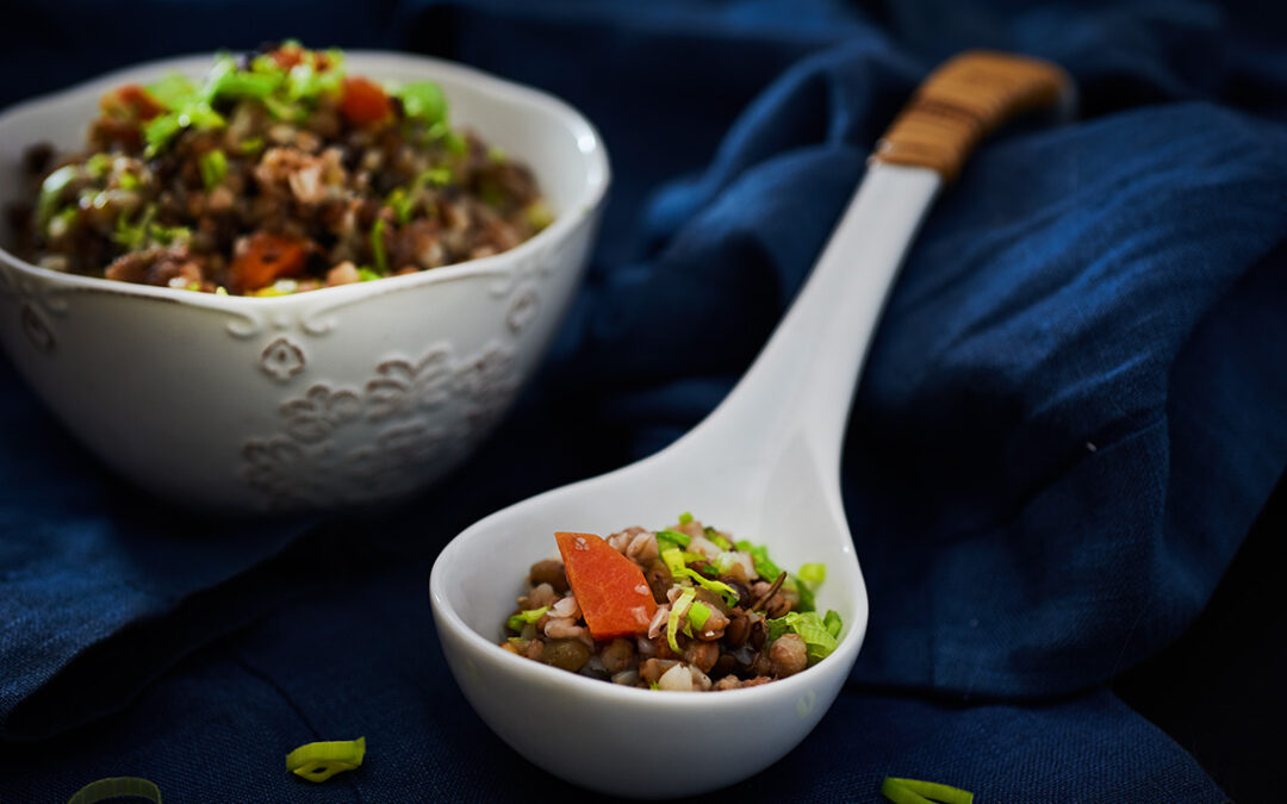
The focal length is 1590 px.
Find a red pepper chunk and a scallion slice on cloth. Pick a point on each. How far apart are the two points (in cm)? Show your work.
Red pepper chunk: pixel (607, 587), depth ≈ 25.7 cm
Scallion slice on cloth: pixel (922, 791), depth ≈ 25.8 cm
Gap across the image ≈ 6.1 cm
Depth gap = 25.8 - 25.7 = 0.1 cm
Total distance = √(gap across the image² + depth gap²) = √(6.1² + 0.1²) = 6.1 cm
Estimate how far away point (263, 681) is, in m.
0.28
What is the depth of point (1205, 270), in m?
0.30
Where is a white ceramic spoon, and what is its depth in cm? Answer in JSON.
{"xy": [728, 491], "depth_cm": 30.8}
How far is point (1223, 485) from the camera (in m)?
0.29
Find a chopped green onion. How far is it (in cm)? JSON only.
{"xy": [116, 790], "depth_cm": 25.6}
